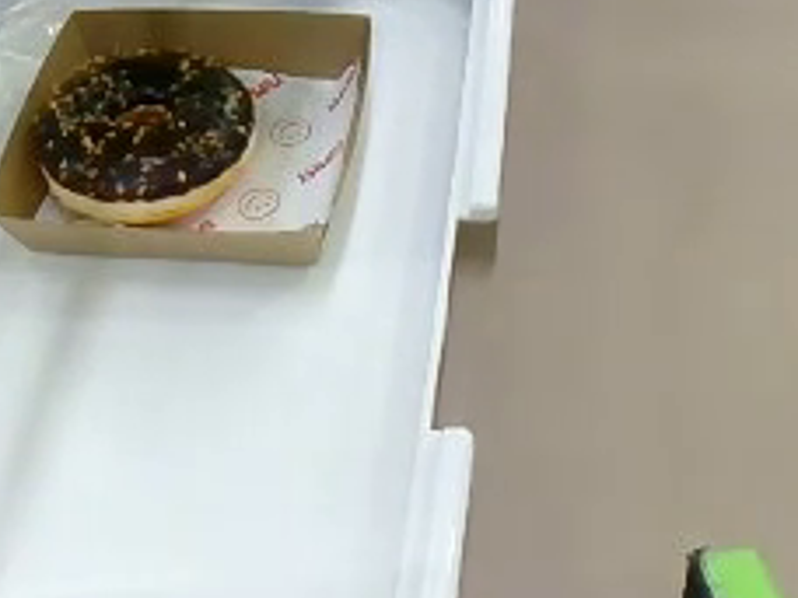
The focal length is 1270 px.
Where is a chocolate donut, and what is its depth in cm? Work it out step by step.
Location: (141, 134)
Edge pixels: (36, 136), (250, 136)
Size in pixels = 250 - 36 = 214 px
Real size ~ 9.1 cm
Distance = focal length * real size / size in pixels = 1270 * 9.1 / 214 = 54.0 cm
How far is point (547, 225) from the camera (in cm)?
50.0
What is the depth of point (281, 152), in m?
0.536
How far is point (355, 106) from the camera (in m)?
0.540
